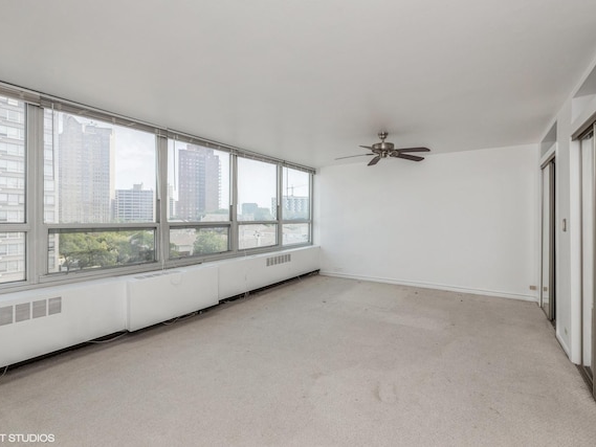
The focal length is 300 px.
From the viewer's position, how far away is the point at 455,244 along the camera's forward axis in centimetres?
514

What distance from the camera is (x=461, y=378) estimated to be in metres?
2.35

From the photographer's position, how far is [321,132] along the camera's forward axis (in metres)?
4.00

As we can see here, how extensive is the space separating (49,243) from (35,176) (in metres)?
0.65

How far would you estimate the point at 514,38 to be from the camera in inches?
73.4

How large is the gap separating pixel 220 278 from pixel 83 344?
5.57 feet

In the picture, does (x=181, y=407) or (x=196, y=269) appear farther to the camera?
(x=196, y=269)

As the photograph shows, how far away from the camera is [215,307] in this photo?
4.31m

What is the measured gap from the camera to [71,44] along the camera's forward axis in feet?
6.56

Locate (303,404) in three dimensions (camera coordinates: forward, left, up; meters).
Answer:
(2.04, -0.04, -1.24)

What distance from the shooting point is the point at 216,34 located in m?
1.88

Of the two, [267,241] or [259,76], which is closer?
[259,76]

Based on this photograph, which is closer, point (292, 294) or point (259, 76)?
point (259, 76)

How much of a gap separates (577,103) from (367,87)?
182 cm

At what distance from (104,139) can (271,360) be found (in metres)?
2.95

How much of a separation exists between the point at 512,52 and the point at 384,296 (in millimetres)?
3657

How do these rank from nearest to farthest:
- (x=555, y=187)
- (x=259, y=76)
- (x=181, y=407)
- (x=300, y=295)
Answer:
(x=181, y=407), (x=259, y=76), (x=555, y=187), (x=300, y=295)

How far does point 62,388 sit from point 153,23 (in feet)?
8.61

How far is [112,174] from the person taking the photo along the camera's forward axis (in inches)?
134

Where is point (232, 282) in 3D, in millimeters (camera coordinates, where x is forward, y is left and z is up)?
(4478, 984, -879)

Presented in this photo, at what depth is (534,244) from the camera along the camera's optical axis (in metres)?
4.52

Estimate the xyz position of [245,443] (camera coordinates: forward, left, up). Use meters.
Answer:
(1.70, 0.30, -1.25)

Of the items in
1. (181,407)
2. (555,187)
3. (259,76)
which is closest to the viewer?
(181,407)
